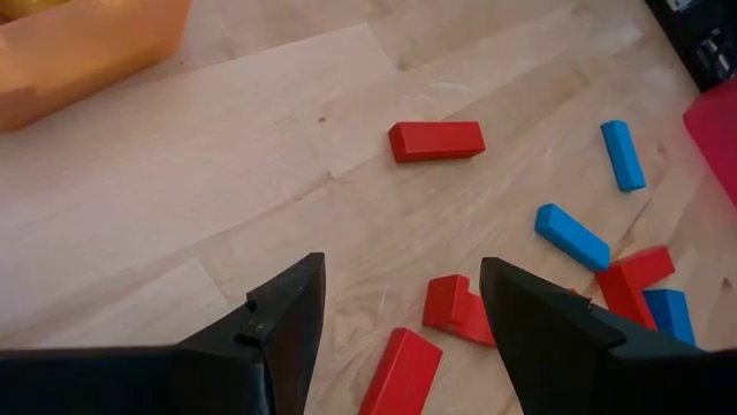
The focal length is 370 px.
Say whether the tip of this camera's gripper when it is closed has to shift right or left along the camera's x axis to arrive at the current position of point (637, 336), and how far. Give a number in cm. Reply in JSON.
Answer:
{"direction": "right", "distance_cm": 3.5}

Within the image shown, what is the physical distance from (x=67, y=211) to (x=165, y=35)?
0.10 metres

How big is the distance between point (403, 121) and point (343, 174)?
58 mm

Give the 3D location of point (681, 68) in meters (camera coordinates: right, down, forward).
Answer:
(0.480, -0.221, 0.573)

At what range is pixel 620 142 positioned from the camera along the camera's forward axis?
15.37 inches

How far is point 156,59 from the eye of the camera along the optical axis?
0.20 metres

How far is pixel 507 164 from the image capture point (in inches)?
12.58

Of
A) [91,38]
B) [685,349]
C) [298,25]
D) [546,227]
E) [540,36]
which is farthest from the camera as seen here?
[540,36]

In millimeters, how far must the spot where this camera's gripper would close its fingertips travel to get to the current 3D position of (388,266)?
131

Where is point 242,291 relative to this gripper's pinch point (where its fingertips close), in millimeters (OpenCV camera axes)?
(-78, 23, 87)

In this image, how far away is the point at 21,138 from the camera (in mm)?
171

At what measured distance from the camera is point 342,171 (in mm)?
244

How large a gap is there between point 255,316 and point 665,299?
0.39 m

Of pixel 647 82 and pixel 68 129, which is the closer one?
pixel 68 129

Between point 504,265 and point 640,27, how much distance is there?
64.2 centimetres

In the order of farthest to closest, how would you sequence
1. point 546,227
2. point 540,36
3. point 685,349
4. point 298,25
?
point 540,36 → point 546,227 → point 298,25 → point 685,349

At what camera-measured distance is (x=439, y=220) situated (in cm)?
26.9

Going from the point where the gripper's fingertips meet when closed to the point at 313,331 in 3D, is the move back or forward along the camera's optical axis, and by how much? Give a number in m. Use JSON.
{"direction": "back", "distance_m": 0.020}

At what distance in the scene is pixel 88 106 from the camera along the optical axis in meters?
0.19

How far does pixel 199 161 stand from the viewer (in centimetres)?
20.4

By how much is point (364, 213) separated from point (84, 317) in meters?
0.15

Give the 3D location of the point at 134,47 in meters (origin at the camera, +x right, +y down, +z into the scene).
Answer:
(-0.116, -0.080, 0.180)

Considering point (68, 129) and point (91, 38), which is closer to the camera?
point (91, 38)

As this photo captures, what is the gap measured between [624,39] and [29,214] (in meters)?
0.65

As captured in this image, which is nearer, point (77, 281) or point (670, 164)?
point (77, 281)

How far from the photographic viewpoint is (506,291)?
91mm

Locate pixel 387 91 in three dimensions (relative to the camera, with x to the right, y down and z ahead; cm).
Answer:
(1.2, -9.0, 28.0)
